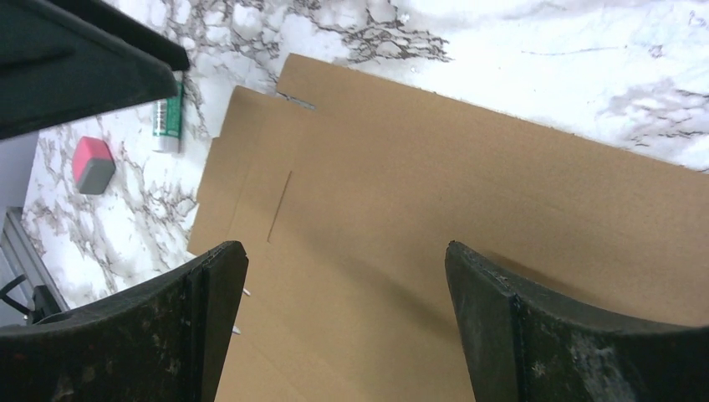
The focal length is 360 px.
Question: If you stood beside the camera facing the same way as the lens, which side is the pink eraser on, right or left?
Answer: Left

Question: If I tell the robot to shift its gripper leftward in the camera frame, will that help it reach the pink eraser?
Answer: Yes

